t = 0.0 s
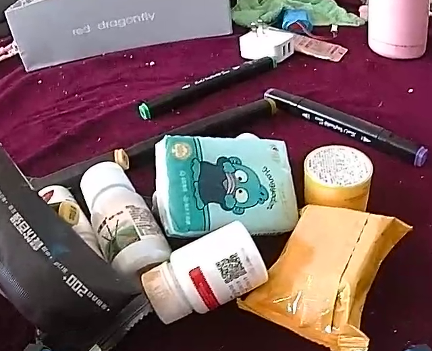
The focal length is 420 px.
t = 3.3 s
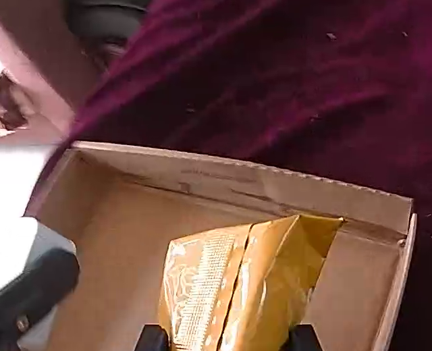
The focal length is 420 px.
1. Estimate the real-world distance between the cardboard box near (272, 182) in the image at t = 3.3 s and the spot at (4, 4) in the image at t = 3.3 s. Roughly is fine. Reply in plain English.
As the crow flies, the cardboard box near (272, 182) in the image at t = 3.3 s to the spot at (4, 4) in the image at t = 3.3 s is 112 cm.
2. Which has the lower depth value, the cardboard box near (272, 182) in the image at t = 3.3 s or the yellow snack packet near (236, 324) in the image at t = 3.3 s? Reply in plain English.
Weighing the cardboard box near (272, 182) in the image at t = 3.3 s against the yellow snack packet near (236, 324) in the image at t = 3.3 s for camera distance, the nearer is the yellow snack packet.
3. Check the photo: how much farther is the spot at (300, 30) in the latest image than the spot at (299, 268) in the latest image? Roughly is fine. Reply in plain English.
Measured from the camera, the spot at (300, 30) in the latest image sits behind the spot at (299, 268) in the latest image by 16 cm.
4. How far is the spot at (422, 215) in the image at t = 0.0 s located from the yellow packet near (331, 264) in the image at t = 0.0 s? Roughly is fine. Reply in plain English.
The distance from the spot at (422, 215) in the image at t = 0.0 s to the yellow packet near (331, 264) in the image at t = 0.0 s is 9 cm.
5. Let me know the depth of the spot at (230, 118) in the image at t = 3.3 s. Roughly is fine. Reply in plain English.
The spot at (230, 118) in the image at t = 3.3 s is at a depth of 26 cm.
